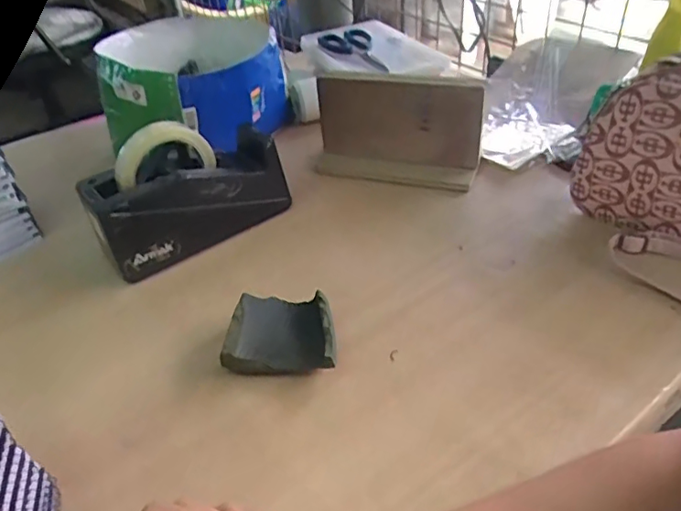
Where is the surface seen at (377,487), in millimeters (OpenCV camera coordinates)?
(25, 157, 376)

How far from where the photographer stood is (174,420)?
1.414 ft

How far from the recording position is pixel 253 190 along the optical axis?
0.602 metres

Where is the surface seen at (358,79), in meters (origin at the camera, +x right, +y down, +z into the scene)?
(0.021, -0.212, 0.667)

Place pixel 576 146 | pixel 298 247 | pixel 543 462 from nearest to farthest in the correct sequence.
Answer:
pixel 543 462 → pixel 298 247 → pixel 576 146

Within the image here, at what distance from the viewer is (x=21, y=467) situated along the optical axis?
33.9 cm

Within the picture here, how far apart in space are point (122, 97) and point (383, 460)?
1.721 ft

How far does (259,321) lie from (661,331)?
0.338 meters

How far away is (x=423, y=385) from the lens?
1.456 ft

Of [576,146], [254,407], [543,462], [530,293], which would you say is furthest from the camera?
[576,146]

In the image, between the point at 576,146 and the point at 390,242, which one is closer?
the point at 390,242

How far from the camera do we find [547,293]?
0.512 metres

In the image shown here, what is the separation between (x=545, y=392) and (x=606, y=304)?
0.122 metres

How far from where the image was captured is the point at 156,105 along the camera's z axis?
2.130 feet

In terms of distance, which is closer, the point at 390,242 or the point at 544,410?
the point at 544,410

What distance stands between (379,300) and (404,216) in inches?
6.24

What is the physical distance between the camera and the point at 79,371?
48.3 centimetres

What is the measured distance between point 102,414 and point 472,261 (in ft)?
1.197

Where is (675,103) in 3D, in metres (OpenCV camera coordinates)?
(0.304, -0.137, 0.502)

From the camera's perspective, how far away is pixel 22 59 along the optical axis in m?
2.316

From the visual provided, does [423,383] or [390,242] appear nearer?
[423,383]

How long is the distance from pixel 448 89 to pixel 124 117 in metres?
0.398

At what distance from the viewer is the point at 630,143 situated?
1.756 ft
